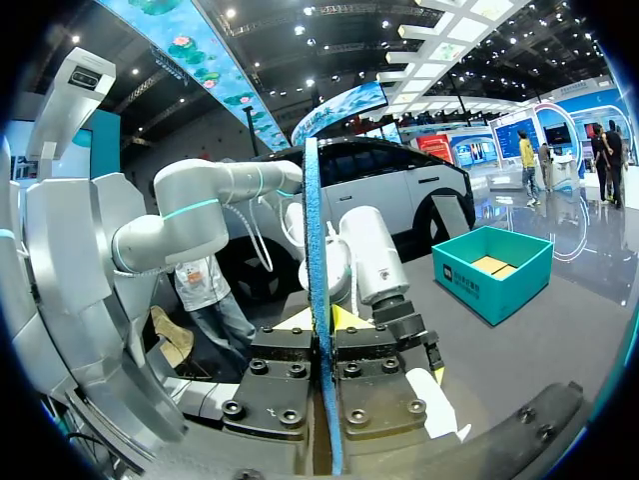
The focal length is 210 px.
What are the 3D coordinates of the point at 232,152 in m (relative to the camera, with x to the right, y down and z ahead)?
(-2.646, -2.248, 5.411)

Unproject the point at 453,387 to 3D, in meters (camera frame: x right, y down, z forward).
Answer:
(0.260, 0.314, 0.275)

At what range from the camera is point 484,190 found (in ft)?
15.289

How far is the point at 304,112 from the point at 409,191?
4.871 meters

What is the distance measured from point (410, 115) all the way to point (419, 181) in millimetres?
5080

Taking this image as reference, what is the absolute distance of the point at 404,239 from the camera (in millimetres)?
2756

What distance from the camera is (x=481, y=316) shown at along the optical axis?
43.2 centimetres

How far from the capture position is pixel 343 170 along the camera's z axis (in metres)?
2.717

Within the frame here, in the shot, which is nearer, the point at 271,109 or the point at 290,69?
the point at 290,69

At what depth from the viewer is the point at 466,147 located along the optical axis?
5298 mm

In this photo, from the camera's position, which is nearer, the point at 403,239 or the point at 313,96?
the point at 403,239

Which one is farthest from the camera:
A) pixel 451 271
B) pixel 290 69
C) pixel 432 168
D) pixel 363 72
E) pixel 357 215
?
pixel 363 72

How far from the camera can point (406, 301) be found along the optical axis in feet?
1.032

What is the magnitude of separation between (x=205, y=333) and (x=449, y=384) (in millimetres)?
1615

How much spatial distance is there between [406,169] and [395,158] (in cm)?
21.8

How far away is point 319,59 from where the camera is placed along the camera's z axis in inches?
171.65

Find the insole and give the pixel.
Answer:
[318, 291]

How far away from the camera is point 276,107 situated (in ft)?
18.990
